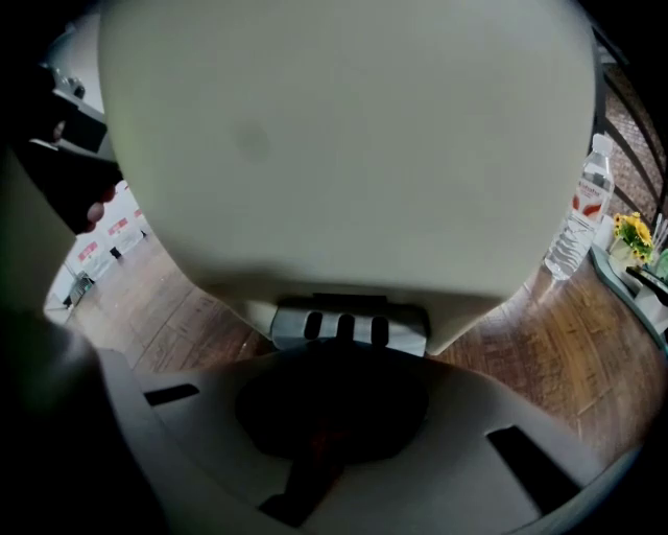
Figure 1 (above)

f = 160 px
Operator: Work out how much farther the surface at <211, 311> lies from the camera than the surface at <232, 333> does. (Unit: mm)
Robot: 26
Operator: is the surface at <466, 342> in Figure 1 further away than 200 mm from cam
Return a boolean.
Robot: false
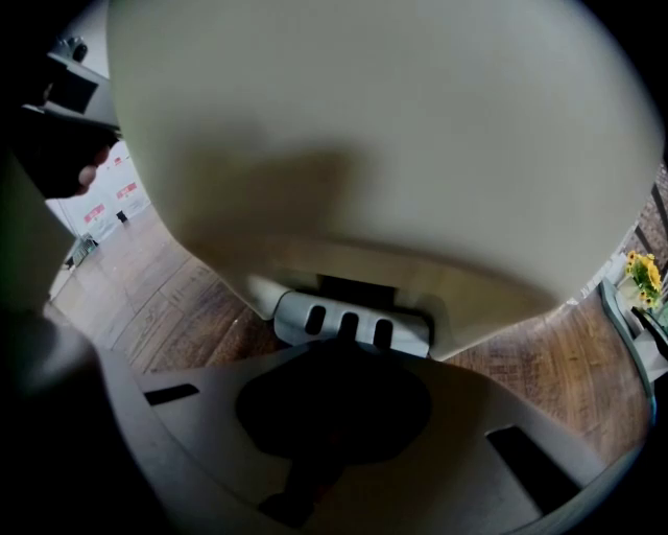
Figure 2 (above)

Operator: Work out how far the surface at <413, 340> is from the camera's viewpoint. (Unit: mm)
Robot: 103
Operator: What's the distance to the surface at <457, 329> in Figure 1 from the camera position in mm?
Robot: 75
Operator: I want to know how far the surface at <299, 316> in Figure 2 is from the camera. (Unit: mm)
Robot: 115
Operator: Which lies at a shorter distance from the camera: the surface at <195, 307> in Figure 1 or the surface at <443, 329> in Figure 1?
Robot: surface at <443, 329> in Figure 1
